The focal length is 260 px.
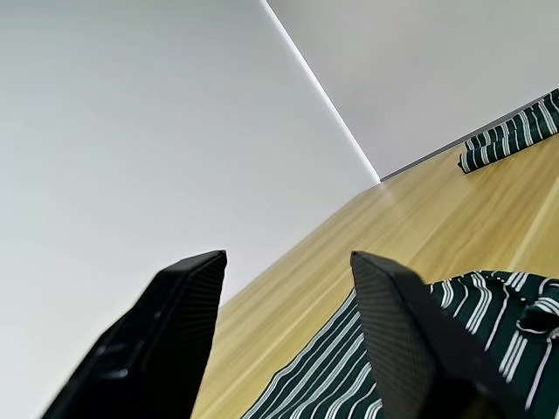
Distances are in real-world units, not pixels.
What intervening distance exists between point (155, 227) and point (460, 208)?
0.640 metres

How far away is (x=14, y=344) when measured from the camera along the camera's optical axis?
49.9 cm

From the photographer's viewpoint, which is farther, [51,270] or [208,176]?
[208,176]

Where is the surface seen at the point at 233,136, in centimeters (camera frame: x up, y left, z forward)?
(27.5, 15.2, 80.1)

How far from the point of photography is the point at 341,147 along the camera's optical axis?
0.971 m

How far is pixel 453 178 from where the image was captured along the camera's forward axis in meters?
0.543

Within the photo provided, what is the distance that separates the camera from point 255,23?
3.010ft

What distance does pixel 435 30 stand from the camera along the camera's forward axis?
2.287 feet

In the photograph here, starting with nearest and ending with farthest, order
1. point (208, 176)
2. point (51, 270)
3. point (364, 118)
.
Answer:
point (51, 270), point (208, 176), point (364, 118)

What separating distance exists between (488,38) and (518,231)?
2.049 feet

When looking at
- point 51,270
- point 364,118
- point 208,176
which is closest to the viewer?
point 51,270

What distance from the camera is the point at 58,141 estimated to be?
612 millimetres

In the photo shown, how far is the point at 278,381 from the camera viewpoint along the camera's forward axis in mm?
310

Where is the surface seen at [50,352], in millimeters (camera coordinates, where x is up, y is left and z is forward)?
(-249, 466, 522)

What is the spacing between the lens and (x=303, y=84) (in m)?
0.954

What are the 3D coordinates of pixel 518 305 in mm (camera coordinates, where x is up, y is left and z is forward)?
(-58, -174, 195)

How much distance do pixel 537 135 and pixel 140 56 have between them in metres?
0.929

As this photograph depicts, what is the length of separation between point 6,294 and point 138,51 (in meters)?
0.671

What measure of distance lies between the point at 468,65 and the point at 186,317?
0.915 m

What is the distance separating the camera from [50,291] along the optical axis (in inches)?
21.32

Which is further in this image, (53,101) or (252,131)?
(252,131)

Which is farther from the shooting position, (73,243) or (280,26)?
(280,26)

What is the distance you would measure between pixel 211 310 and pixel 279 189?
75.7cm
